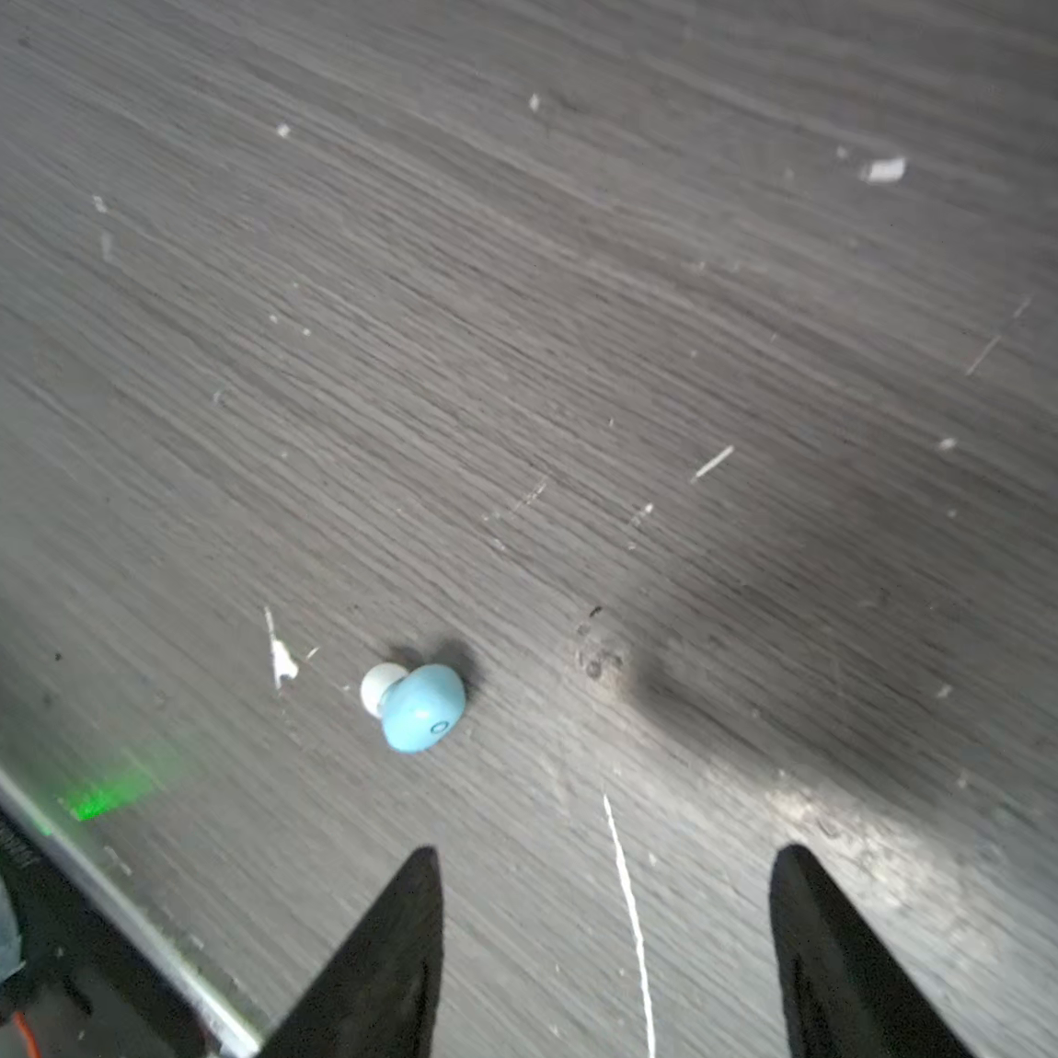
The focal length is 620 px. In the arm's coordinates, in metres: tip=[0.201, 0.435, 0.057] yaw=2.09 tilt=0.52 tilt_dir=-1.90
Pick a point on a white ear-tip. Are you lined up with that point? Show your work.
White ear-tip: pixel (385, 673)
Spot straight below the gripper: (689, 763)
Offset right in the image ~ -0.072 m
Offset up in the image ~ 0.013 m
Image right, in the arm's axes = (cos(yaw), sin(yaw)) = (cos(2.09), sin(2.09)) = (-0.496, 0.868)
Image up, in the arm's axes = (-sin(yaw), cos(yaw)) = (-0.868, -0.496)
Move = offset right * image right + offset up * image up = -0.072 * (-0.496, 0.868) + 0.013 * (-0.868, -0.496) = (0.024, -0.069) m
Goal = tip + move = (0.201, 0.435) + (0.024, -0.069) = (0.225, 0.366) m
Distance to move = sqrt(0.024**2 + (-0.069)**2) = 0.073 m
Lined up (within 0.02 m)? 0.073 >= 0.02, so no
